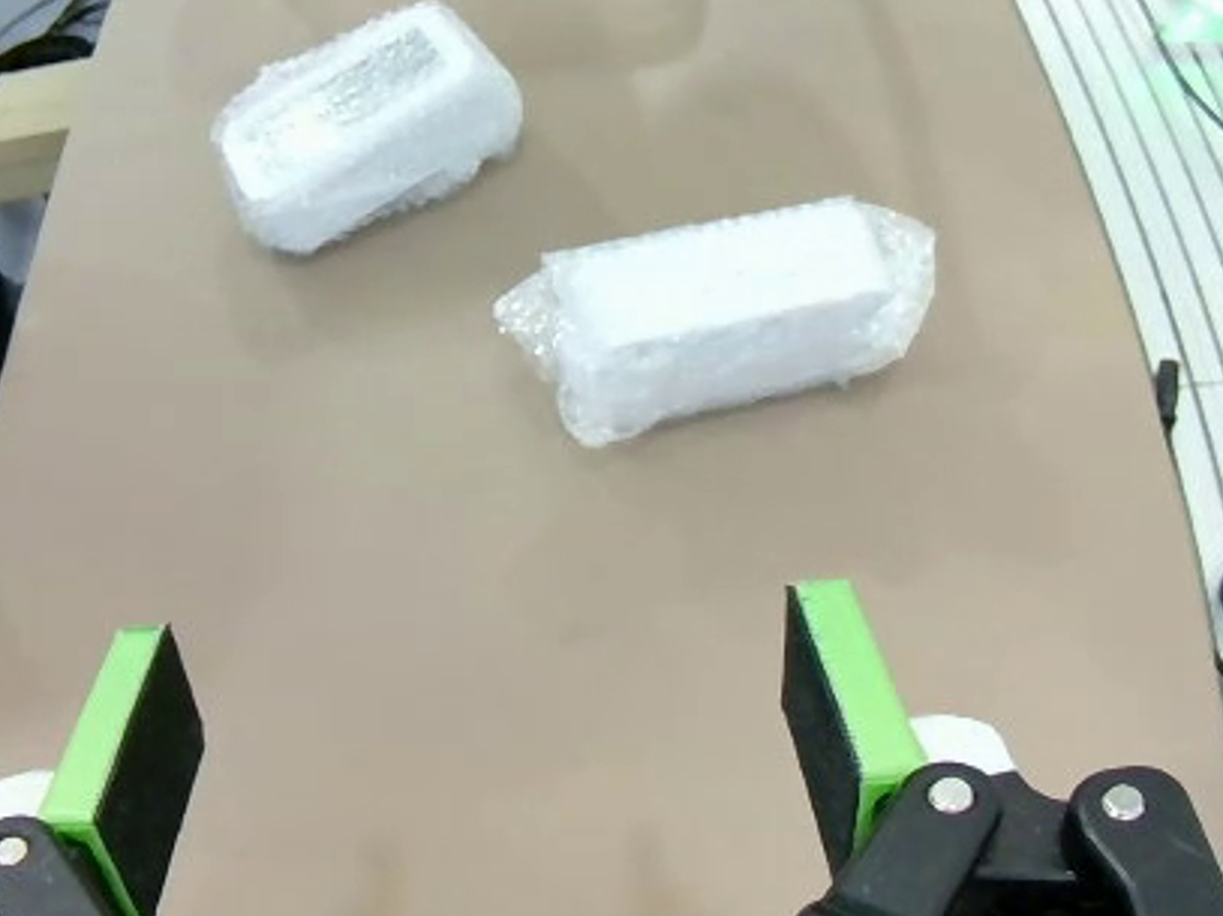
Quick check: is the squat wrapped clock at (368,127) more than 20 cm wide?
Nope
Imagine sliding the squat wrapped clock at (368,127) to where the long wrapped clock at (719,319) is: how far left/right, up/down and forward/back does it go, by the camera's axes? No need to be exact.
15 cm to the right / 10 cm down / 10 cm back
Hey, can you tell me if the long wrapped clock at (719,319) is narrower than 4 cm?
Nope
